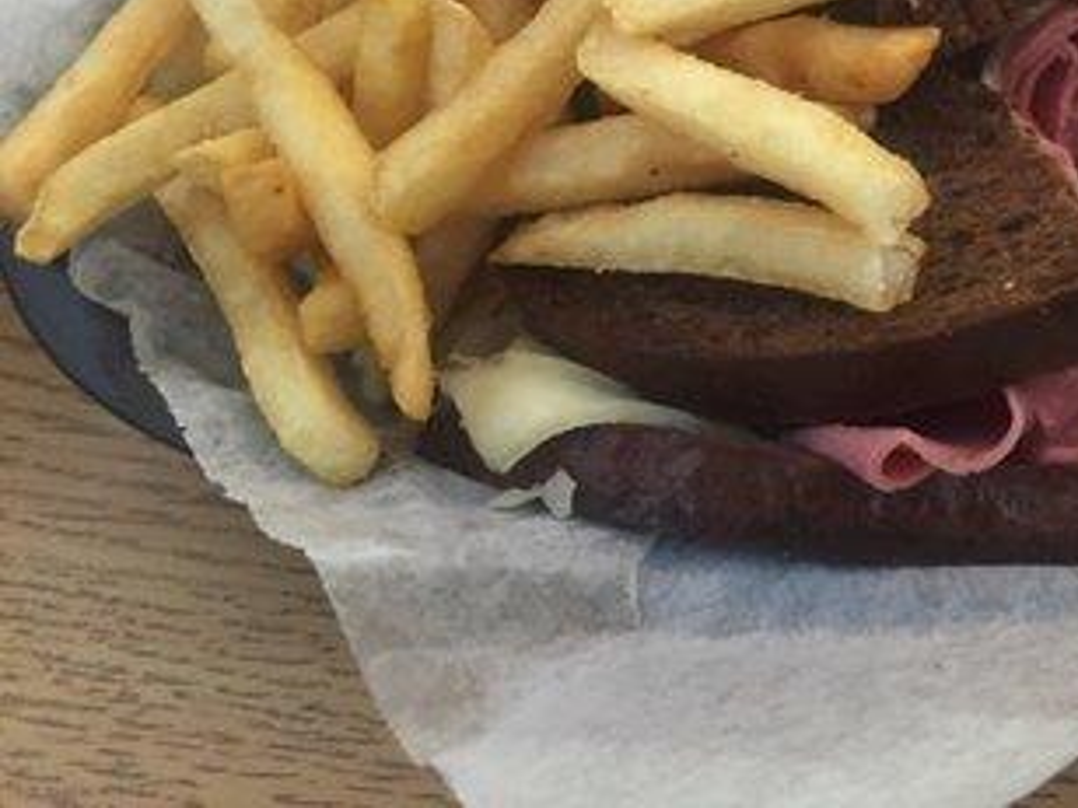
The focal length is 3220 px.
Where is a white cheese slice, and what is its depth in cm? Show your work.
Location: (544, 404)
Edge pixels: (442, 390), (715, 428)
Size in pixels = √((715 − 442)² + (428 − 390)²) = 276 px
Real size ≈ 3.8 cm
Depth = focal length × real size ÷ size in pixels = 3220 × 3.8 ÷ 276 = 44.3 cm
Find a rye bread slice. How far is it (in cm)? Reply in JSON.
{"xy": [848, 505], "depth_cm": 43.2}
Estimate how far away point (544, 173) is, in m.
0.453
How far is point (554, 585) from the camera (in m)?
0.433
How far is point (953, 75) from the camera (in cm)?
46.7
